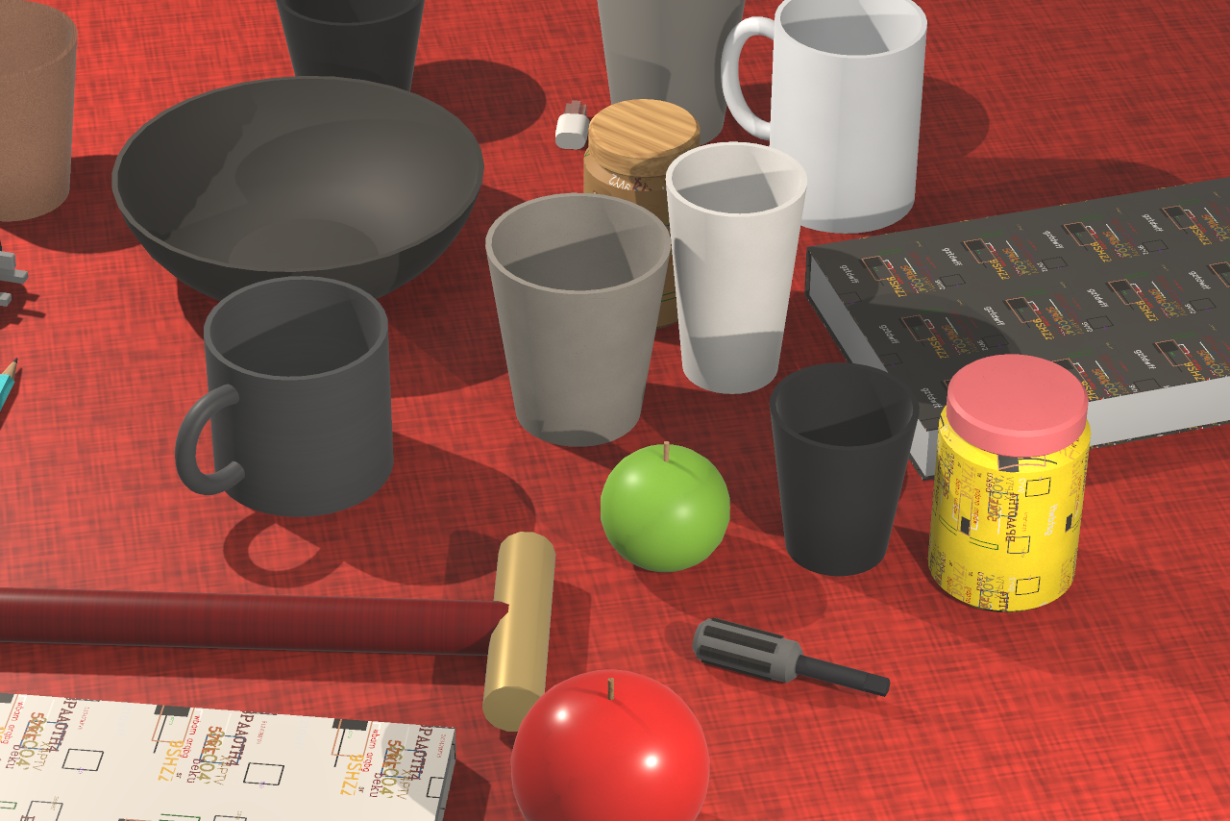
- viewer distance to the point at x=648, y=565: 1.52m
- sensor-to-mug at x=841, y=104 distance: 1.73m
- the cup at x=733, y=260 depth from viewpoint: 1.59m
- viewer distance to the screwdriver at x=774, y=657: 1.46m
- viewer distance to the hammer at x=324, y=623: 1.47m
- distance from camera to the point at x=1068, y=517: 1.48m
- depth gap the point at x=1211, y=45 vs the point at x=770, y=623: 0.44m
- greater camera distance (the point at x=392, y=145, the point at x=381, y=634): the point at x=392, y=145
